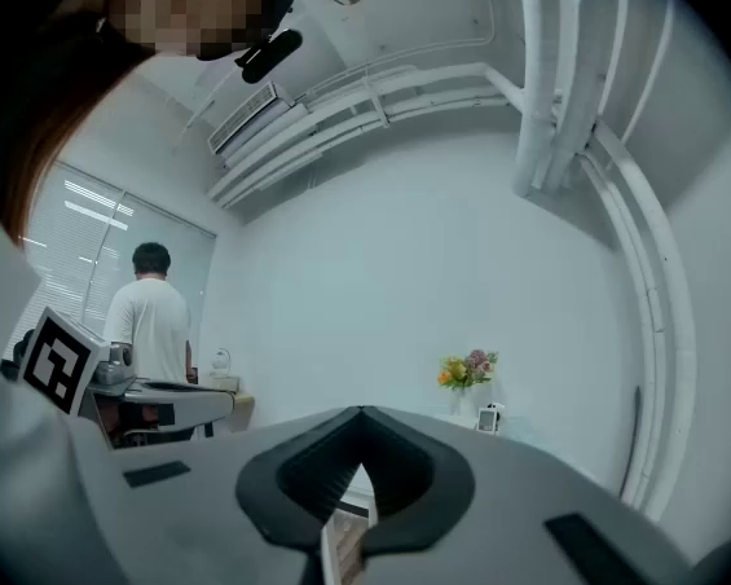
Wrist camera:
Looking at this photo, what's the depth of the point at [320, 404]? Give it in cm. 111.1 centimetres
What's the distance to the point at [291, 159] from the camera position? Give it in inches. 59.2 inches
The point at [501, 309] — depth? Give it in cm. 86.1 centimetres
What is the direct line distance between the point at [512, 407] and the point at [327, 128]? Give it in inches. 84.3 inches
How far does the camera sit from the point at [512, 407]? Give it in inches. 27.8 inches
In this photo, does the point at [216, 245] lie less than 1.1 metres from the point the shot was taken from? no
